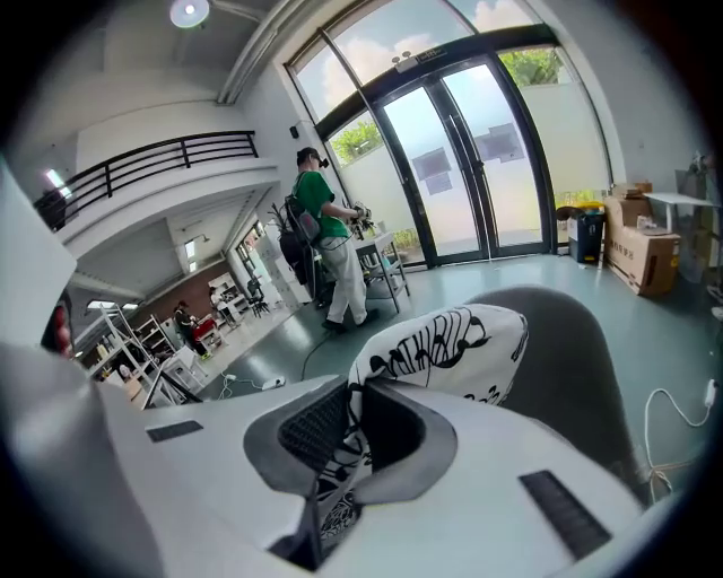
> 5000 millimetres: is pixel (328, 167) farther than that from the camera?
No.
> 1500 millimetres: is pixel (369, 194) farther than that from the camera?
Yes.
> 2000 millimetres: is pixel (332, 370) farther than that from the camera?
No.
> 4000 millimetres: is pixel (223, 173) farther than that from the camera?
No.
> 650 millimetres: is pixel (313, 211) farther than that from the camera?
Yes.
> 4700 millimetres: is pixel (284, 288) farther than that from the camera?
No.
